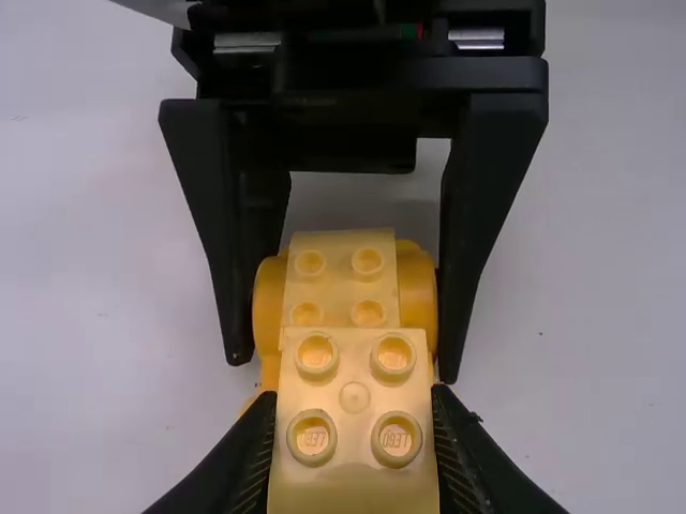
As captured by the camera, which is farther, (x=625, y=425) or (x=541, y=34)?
(x=625, y=425)

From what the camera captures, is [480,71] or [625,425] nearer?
[480,71]

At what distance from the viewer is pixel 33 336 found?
15.9cm

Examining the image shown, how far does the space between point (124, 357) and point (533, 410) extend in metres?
0.142

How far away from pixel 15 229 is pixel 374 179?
167mm

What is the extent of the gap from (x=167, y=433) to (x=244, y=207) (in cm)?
7.9

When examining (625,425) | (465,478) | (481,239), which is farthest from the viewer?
(625,425)

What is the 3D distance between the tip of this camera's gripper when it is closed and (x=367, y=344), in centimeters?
1.6

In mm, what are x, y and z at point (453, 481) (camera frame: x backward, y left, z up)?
(-71, -17, -38)

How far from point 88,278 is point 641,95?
277mm

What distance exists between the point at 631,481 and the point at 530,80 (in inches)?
4.53

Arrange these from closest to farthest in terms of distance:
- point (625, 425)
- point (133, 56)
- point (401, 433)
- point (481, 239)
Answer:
point (401, 433)
point (481, 239)
point (625, 425)
point (133, 56)

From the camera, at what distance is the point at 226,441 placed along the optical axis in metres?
0.068

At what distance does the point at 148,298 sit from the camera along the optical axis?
165 mm

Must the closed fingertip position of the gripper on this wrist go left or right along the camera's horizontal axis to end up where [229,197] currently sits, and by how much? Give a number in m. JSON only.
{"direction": "left", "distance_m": 0.033}

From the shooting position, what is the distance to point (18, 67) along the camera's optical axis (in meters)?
0.271

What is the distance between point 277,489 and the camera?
0.269 ft

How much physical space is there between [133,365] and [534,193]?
17.5cm

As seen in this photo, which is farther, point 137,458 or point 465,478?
point 137,458

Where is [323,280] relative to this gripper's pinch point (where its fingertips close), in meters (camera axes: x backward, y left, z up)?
(-0.023, 0.009, 0.029)

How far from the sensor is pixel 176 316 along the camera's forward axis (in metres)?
0.160

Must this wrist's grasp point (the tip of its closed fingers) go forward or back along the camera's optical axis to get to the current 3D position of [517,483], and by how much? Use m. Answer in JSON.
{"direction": "back", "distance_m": 0.039}

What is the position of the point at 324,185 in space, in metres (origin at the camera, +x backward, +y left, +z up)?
(-0.192, 0.013, 0.035)

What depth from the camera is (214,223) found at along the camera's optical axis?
0.115 meters

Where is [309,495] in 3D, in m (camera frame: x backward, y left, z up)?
(-0.082, 0.008, -0.046)

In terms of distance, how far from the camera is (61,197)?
20.0 centimetres

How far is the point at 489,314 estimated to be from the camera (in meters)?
0.152
